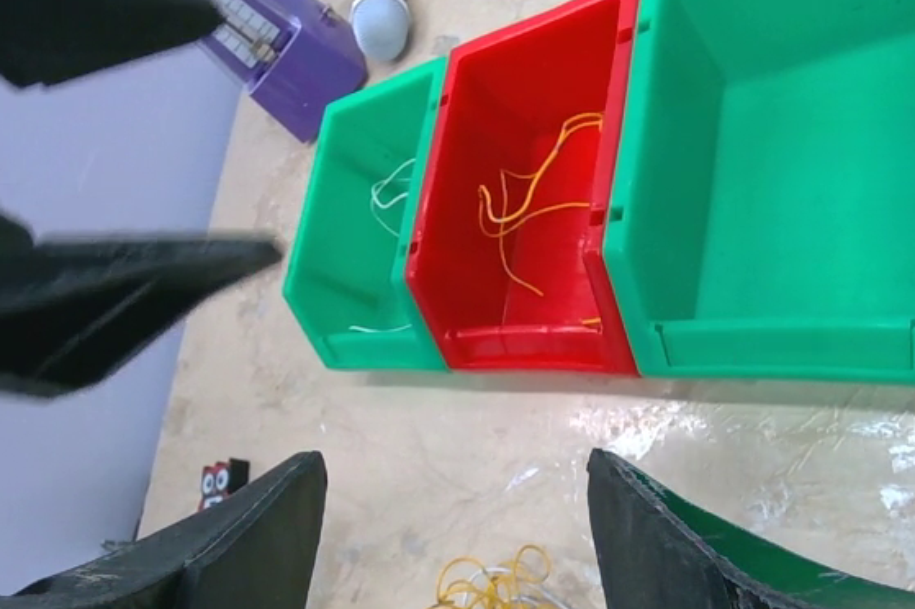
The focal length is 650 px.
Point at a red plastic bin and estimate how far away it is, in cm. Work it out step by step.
Position in the image: (555, 66)
Edges: (522, 23), (522, 369)
Apparent span = 369 − 23 = 346 px
Real span ≈ 17.8 cm
Distance = focal length × real span / apparent span = 650 × 17.8 / 346 = 33.4 cm
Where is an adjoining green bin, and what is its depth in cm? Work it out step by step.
Position in the image: (349, 298)
Edges: (365, 90), (365, 369)
Apparent span = 369 − 90 = 279 px
Real span ≈ 18.0 cm
Distance = focal length × real span / apparent span = 650 × 18.0 / 279 = 41.9 cm
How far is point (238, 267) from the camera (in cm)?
18.9
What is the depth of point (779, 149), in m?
0.303
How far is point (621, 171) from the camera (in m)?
0.268
